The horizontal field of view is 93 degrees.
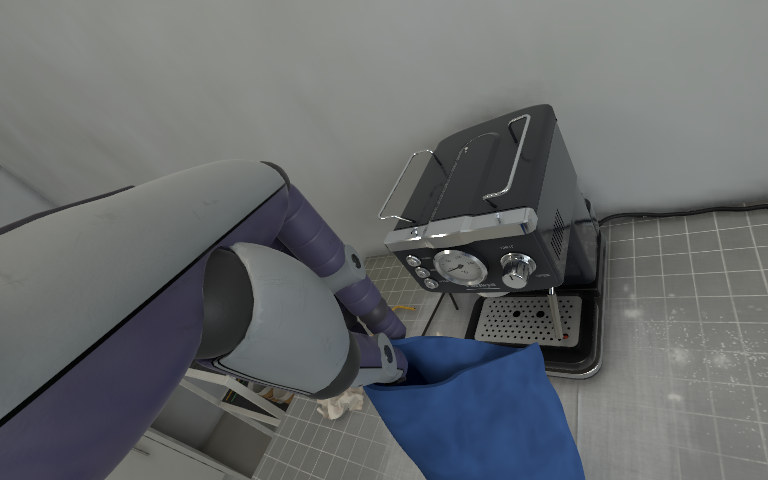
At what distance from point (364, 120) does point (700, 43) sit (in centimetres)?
50.5

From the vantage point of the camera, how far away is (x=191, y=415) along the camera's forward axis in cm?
211.1

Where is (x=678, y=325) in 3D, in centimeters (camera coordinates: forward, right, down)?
(50.0, 40.0, 11.6)

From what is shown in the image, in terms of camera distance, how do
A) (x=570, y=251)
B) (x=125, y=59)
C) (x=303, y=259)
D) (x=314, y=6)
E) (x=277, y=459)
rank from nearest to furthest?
(x=303, y=259) → (x=570, y=251) → (x=314, y=6) → (x=277, y=459) → (x=125, y=59)

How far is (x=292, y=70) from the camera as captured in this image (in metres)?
0.698

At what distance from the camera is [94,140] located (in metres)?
1.176

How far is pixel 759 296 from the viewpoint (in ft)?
1.547

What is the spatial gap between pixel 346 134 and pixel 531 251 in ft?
1.615

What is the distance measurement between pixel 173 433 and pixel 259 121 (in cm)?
199.9

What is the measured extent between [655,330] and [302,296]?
0.592 m

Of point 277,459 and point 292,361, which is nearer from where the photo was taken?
point 292,361

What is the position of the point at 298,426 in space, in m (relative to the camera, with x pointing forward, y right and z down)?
(0.768, -0.179, 0.389)

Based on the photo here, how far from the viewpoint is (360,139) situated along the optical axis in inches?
30.02

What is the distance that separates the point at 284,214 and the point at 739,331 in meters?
0.597

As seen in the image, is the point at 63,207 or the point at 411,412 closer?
the point at 63,207

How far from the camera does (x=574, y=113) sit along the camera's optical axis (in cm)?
56.5

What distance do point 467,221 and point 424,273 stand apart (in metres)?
0.116

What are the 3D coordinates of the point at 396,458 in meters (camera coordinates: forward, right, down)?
(0.597, 0.020, 0.355)

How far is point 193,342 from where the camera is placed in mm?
67

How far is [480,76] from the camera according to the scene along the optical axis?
576 mm

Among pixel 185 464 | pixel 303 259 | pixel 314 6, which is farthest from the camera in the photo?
pixel 185 464

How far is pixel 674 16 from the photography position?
1.442 feet

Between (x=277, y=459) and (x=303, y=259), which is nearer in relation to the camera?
(x=303, y=259)
